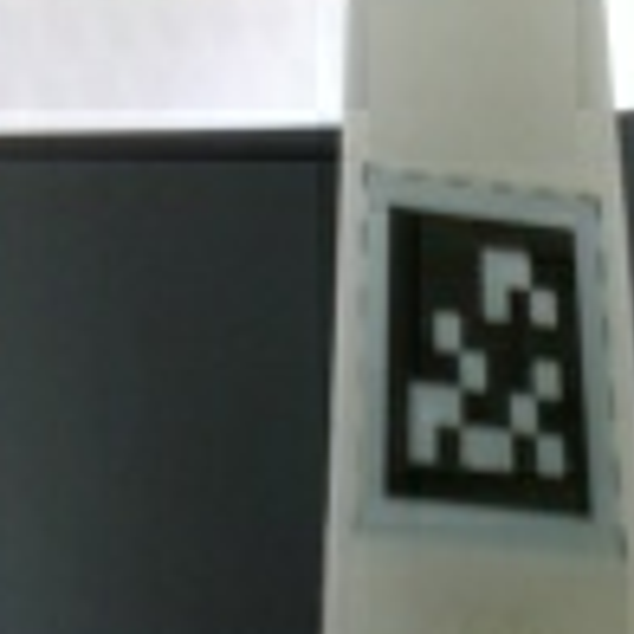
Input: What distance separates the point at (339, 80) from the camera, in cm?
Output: 20.4
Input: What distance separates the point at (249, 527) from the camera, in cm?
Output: 31.7
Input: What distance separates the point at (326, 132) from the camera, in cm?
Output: 25.1
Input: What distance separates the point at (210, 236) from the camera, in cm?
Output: 26.8
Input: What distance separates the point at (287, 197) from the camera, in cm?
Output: 26.0
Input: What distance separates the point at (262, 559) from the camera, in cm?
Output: 32.3
